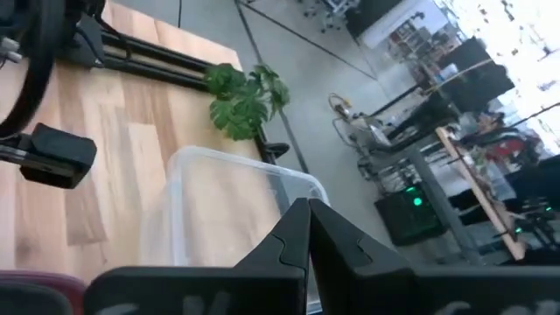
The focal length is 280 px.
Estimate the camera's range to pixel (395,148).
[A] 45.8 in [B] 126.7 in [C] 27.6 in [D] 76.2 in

B

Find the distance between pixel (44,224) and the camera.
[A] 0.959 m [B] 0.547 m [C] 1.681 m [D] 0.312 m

D

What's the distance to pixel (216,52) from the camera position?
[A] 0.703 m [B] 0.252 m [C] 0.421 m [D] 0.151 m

A

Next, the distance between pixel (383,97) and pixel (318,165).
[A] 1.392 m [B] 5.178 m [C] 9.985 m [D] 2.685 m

D

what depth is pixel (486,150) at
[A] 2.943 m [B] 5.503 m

A

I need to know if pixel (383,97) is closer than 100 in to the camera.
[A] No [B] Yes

A

